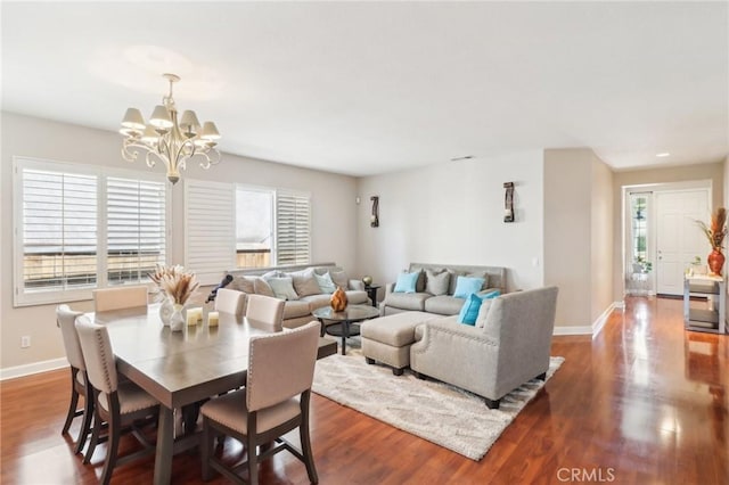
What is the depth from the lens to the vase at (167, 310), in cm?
281.2
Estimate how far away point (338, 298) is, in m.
4.758
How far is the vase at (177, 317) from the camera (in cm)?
265.8
